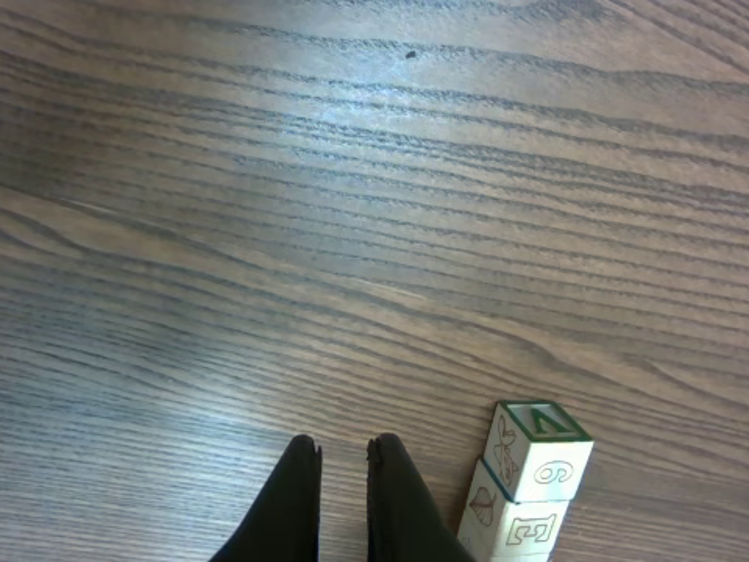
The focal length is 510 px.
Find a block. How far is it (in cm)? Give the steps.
Location: (539, 447)
Edges: (484, 451), (590, 451)
Span in the image = 590 - 484 = 106 px
Real span: about 4.4 cm
Depth = focal length * real span / span in the image = 510 * 4.4 / 106 = 21.2 cm
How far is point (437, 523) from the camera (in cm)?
6.3
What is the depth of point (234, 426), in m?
0.206
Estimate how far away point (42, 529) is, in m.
0.207
